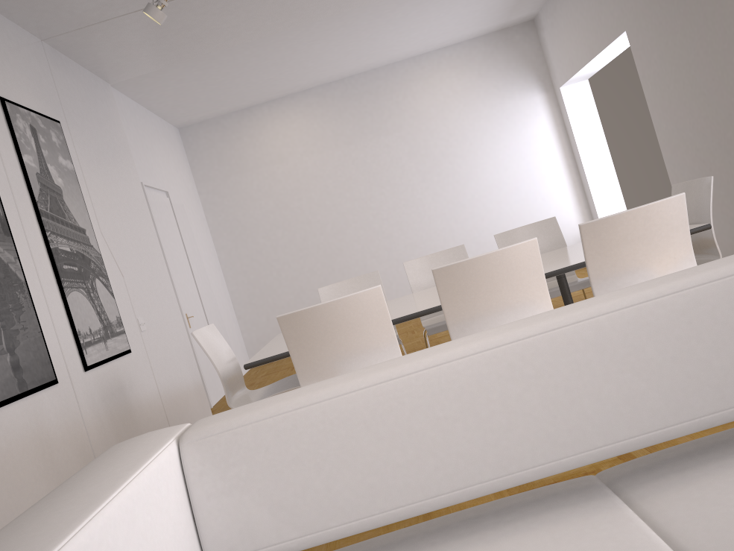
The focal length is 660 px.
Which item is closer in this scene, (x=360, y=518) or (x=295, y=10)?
(x=360, y=518)

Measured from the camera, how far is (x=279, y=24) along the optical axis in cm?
605

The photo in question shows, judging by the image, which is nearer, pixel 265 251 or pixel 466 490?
pixel 466 490

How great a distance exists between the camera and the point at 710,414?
46.1 inches

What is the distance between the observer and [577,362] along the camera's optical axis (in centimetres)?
119

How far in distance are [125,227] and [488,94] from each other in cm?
561

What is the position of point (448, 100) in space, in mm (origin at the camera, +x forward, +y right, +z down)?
(9181, 1145, -2445)

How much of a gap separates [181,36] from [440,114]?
4.40 meters

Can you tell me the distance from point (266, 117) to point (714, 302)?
8568mm

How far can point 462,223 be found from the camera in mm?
9242

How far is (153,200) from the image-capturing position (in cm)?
701

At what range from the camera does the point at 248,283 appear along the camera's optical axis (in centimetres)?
929

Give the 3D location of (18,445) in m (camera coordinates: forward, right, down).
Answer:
(3.23, -1.70, 0.83)

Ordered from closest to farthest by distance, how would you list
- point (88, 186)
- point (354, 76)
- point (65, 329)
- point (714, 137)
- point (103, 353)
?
point (65, 329)
point (103, 353)
point (88, 186)
point (714, 137)
point (354, 76)

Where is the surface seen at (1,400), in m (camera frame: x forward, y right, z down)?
(3.17, -1.75, 0.60)

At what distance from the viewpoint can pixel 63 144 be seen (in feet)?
15.6

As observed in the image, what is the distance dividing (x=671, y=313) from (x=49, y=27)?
497 centimetres

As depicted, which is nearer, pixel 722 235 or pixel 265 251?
pixel 722 235

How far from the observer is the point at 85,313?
4.31m

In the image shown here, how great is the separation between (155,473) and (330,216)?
27.0 ft

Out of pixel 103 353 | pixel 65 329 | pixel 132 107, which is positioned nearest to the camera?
pixel 65 329

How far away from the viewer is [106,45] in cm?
540

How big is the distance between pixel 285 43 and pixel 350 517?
669 centimetres
